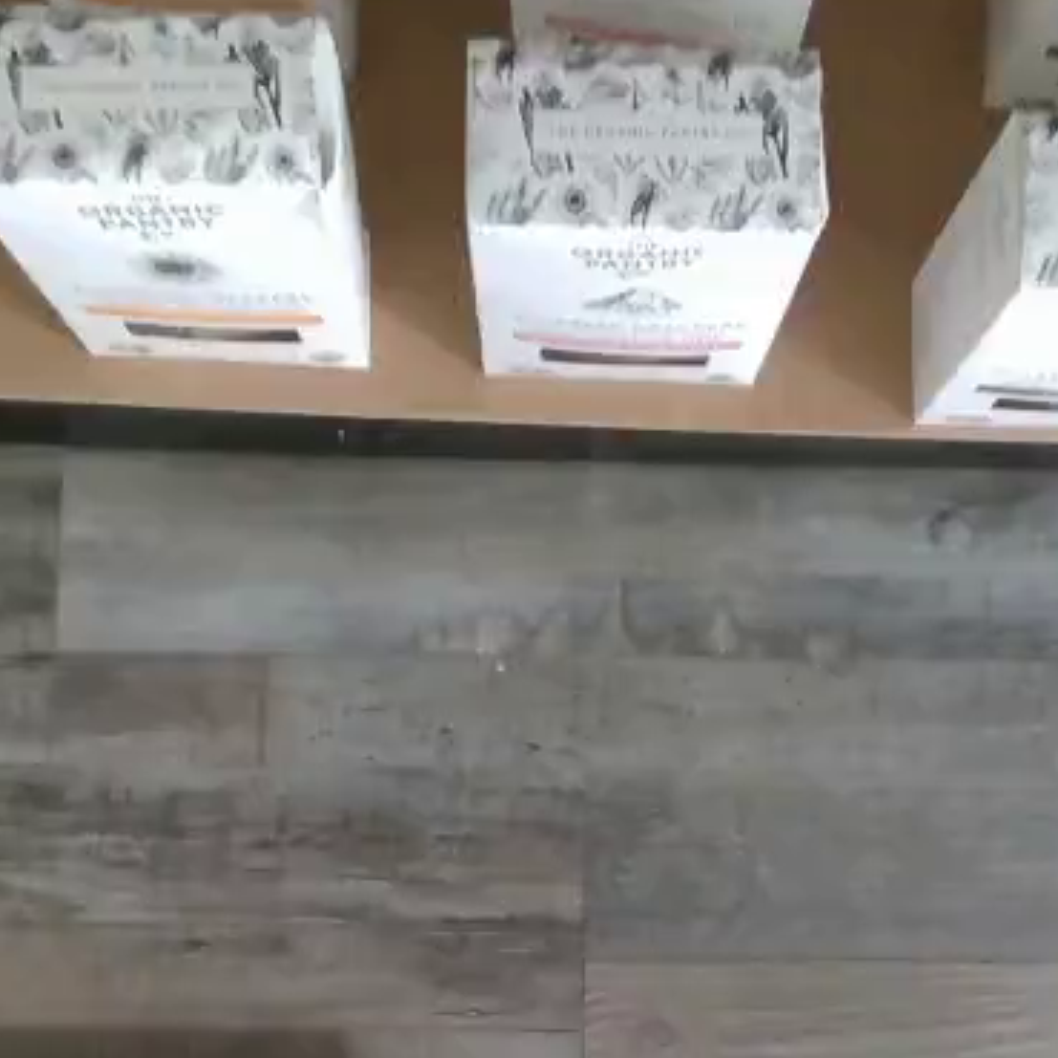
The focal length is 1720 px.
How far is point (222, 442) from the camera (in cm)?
81.6
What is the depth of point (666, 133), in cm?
58.1
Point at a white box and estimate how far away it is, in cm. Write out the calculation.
Position in the image: (643, 182)
Opposite edges: (468, 212), (827, 212)
Size in pixels = 827 − 468 = 359 px
Actual size ≈ 12.0 cm
Depth = focal length × actual size ÷ size in pixels = 1720 × 12.0 ÷ 359 = 57.5 cm
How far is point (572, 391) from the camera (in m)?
0.759
